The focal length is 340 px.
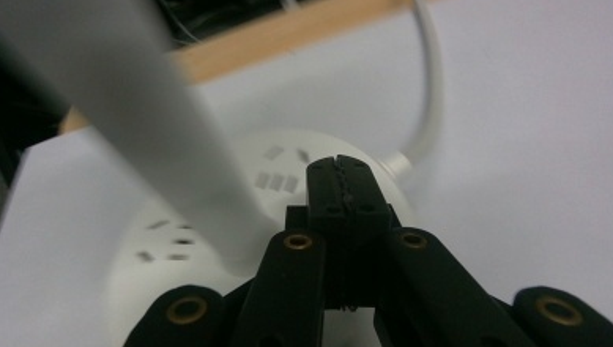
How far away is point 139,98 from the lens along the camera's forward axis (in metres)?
0.062

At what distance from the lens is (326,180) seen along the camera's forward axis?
9.3 centimetres

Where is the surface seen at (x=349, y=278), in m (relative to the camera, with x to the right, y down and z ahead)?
(0.010, 0.025, 0.081)

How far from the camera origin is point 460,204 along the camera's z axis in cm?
14.7

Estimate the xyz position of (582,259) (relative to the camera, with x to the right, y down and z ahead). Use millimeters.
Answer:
(100, 31, 124)

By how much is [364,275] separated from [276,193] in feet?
0.199

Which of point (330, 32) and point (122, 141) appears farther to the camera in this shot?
point (330, 32)

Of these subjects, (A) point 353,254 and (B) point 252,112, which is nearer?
(A) point 353,254

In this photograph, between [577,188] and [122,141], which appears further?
[577,188]

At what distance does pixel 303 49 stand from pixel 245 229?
17.9cm

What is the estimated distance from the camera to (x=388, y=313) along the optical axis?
2.93 inches

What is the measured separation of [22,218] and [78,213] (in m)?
0.039

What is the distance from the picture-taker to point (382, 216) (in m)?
0.078

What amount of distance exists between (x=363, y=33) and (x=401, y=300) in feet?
0.685

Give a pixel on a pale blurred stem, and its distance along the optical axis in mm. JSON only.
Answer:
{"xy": [126, 87], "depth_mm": 60}

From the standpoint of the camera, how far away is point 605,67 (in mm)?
175

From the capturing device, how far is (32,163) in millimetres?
229

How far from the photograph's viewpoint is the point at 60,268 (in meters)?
0.172
